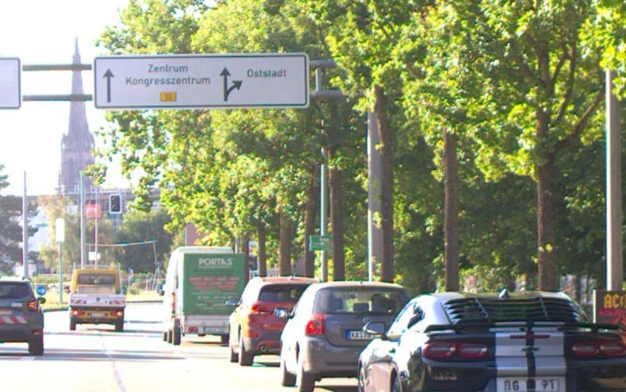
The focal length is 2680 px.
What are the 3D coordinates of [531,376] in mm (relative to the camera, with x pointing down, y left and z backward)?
(1325, -1611, -19891)

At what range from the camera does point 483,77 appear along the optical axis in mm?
38744

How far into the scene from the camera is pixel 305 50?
62638 millimetres

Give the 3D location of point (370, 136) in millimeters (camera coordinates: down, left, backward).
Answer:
(-1459, -1426, -66316)

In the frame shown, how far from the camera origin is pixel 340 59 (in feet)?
206

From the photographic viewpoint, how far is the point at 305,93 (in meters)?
62.4

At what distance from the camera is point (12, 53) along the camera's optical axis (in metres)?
63.9

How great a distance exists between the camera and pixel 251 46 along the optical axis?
226 feet

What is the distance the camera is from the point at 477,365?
67.2ft

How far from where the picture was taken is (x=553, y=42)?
37.2 meters

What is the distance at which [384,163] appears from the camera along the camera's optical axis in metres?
68.5
